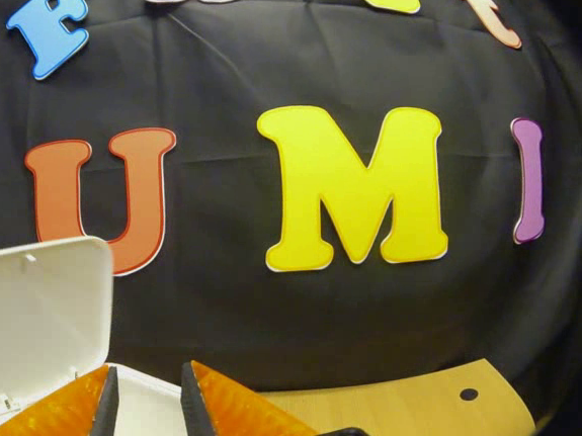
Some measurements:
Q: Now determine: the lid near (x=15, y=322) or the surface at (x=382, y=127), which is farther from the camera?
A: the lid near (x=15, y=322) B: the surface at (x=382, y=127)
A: B
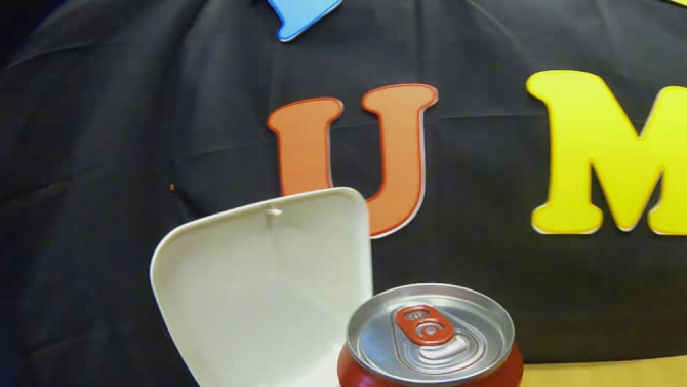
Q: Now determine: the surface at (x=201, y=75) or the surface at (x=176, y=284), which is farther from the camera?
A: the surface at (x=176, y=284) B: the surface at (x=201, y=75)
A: B
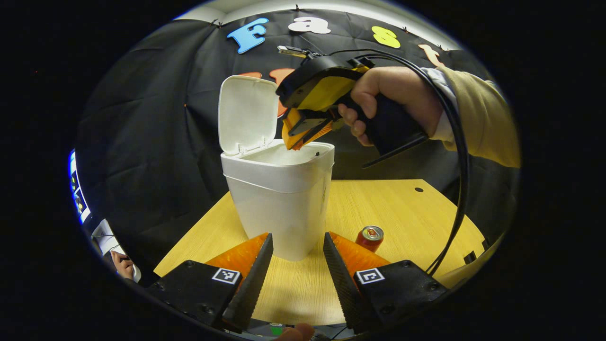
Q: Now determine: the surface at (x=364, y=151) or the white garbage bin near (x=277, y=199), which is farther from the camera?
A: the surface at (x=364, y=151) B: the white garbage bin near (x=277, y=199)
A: A
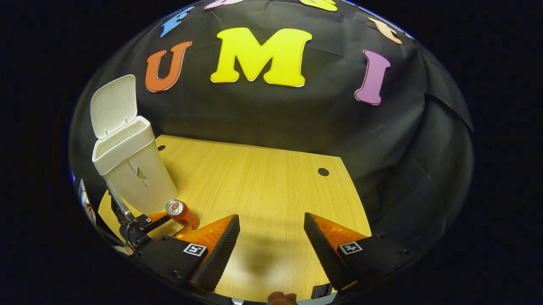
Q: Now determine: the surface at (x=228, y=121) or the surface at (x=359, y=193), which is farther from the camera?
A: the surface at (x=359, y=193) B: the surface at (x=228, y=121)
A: A
